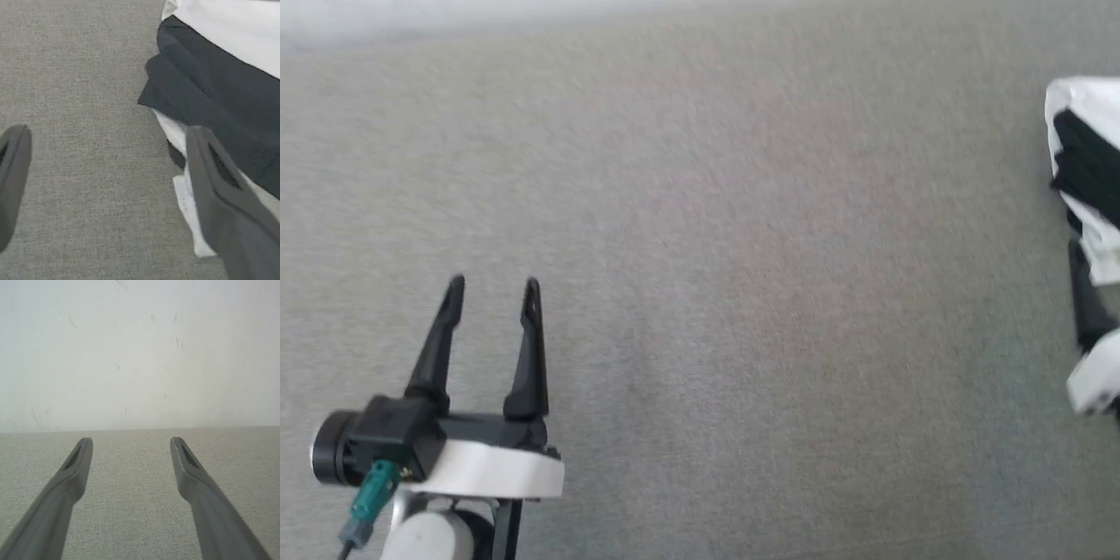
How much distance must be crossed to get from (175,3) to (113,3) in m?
0.08

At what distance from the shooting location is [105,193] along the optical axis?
0.698 feet

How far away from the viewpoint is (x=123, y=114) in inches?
9.71

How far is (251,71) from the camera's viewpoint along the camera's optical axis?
0.23 metres

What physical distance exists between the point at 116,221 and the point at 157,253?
2.5cm

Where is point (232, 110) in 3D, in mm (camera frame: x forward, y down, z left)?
(213, -16, -49)

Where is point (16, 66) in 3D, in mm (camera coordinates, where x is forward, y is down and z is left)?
(261, -51, 86)

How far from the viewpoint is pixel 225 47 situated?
24.9 centimetres

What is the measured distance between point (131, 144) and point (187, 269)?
74 mm

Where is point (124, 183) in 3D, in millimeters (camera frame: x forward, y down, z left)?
(218, 23, 9)

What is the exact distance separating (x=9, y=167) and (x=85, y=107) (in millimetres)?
158

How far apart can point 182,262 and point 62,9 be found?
0.728ft

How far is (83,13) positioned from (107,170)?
0.518 ft

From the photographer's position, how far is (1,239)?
0.09 metres

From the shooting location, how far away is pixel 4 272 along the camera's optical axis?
0.599ft

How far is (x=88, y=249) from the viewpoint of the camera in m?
0.20

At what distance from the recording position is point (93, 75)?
0.869 feet

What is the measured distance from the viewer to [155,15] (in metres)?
0.33
